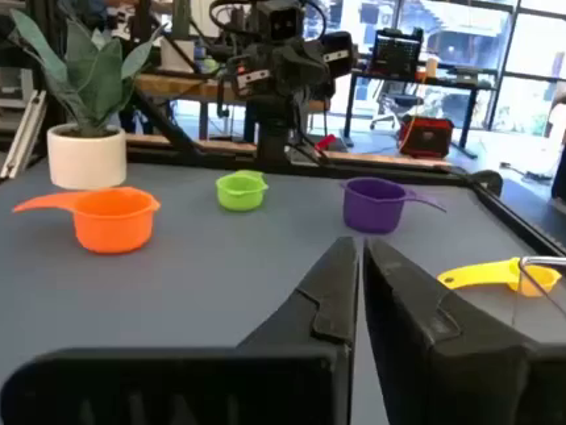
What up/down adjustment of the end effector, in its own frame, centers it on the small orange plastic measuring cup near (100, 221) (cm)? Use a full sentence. For the arm to point straight at the small orange plastic measuring cup near (100, 221), its up/down shift in gripper coordinates is 12.0 centimetres down.
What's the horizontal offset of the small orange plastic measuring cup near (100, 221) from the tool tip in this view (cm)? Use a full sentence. The off-center distance of the small orange plastic measuring cup near (100, 221) from the gripper centerline is 22.9 centimetres to the left.
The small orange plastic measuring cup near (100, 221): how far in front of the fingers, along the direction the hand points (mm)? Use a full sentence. Projected onto the approach axis, the distance from the fingertips to the small orange plastic measuring cup near (100, 221) comes to 279 millimetres.
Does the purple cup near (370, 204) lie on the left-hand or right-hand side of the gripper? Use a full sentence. The side of the gripper that the purple cup near (370, 204) is on is the right.
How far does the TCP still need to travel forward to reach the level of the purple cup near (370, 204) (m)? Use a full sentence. Looking down the gripper's axis, the fingertips are behind the purple cup near (370, 204) by 0.412 metres.
